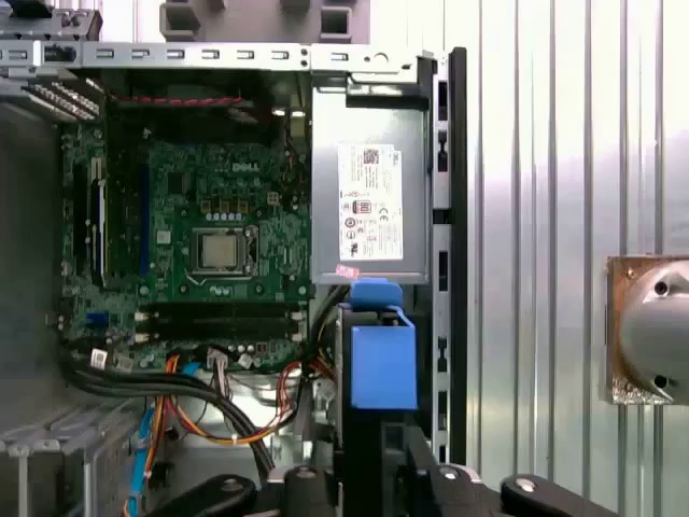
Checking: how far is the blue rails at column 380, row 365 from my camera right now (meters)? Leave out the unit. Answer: 0.122
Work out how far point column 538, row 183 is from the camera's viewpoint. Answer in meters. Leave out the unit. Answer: 0.475
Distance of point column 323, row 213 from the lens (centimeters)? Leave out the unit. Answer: 27.8
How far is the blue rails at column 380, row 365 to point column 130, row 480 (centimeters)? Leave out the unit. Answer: 32.8
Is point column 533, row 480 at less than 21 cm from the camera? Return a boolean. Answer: True
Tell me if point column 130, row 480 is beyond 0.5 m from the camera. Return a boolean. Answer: False
